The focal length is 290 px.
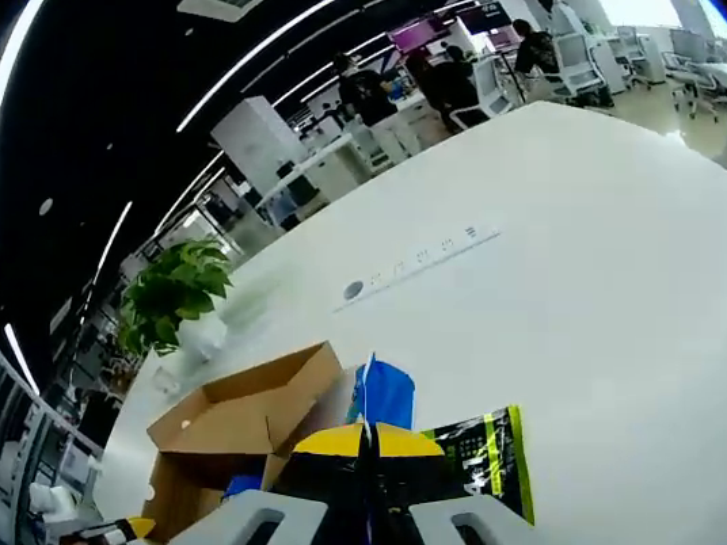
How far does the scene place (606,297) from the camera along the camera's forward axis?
0.655ft

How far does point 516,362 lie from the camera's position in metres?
0.222

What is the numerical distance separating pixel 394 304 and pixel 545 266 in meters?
0.206

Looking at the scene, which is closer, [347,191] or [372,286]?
[372,286]

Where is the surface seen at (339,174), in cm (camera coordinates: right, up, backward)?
(-26.1, 108.6, -303.0)

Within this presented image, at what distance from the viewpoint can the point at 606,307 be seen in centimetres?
19.3

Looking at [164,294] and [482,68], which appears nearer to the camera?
[164,294]

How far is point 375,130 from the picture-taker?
2.533 meters

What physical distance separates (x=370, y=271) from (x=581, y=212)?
0.348 meters

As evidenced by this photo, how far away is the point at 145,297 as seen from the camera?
50.7 cm

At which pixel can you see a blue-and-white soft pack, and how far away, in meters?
(384, 392), 0.119 meters

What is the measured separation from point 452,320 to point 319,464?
0.857 feet

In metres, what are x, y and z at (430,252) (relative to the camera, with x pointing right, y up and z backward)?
(0.102, 0.030, -0.430)

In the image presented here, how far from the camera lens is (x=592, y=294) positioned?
213mm

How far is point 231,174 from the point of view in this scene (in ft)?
17.843

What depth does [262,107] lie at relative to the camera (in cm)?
477.3

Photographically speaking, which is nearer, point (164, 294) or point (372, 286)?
point (372, 286)

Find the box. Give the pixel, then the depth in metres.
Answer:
(239,415), 0.321 metres

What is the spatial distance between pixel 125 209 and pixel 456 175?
18.819 ft

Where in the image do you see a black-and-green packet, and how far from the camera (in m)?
[483,449], 0.176 m
